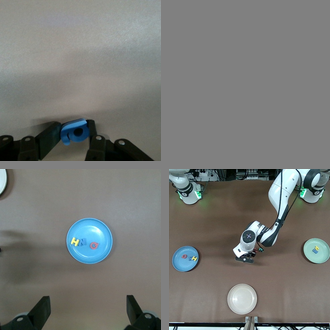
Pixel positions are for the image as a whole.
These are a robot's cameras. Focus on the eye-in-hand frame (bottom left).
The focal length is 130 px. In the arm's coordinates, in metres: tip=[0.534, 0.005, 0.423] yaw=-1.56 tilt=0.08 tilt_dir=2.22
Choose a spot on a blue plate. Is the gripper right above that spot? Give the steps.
Blue plate: pixel (102, 255)
Going straight down, the gripper lands at: (100, 247)
Error right in the image ≈ 0.009 m
Error up in the image ≈ -0.032 m
Image right, in the arm's axes = (cos(yaw), sin(yaw)) = (cos(-1.56), sin(-1.56)) = (0.011, -1.000)
Image up, in the arm's axes = (-sin(yaw), cos(yaw)) = (1.000, 0.011)
Move = error right · image right + error up · image up = 0.009 · (0.011, -1.000) + (-0.032) · (1.000, 0.011) = (-0.032, -0.009) m
New position = tip + move = (0.534, 0.005) + (-0.032, -0.009) = (0.502, -0.004) m
Length of the move = √((-0.032)² + (-0.009)²) = 0.033 m
Lined up (within 0.02 m)? 0.033 ≥ 0.02, so no
